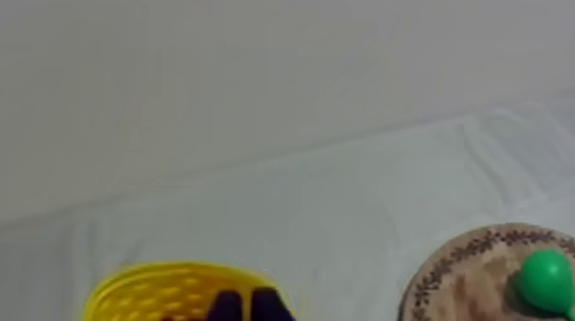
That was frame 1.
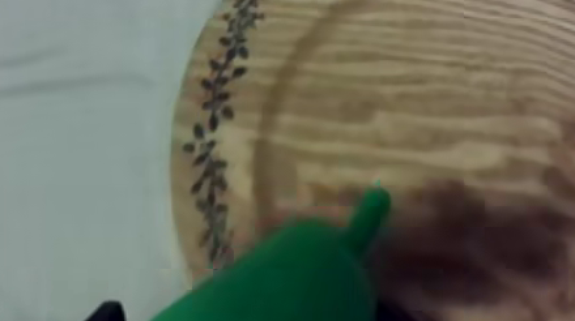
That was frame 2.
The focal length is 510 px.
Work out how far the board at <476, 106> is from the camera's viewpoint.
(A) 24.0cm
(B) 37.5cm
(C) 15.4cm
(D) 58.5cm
A
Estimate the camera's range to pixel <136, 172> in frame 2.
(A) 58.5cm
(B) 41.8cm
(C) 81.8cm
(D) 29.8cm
D
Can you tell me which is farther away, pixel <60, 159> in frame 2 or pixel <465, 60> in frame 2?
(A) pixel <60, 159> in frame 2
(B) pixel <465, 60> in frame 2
A
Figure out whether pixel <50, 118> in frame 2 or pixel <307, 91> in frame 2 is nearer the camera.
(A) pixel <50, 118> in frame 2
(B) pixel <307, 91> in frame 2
B
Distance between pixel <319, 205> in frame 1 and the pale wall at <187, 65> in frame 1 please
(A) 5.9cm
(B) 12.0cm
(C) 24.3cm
C
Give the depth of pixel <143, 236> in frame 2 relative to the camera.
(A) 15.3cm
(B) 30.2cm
B
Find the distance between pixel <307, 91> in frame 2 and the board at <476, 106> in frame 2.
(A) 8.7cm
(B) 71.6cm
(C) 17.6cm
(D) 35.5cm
A
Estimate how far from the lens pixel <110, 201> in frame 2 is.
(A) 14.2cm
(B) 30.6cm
B
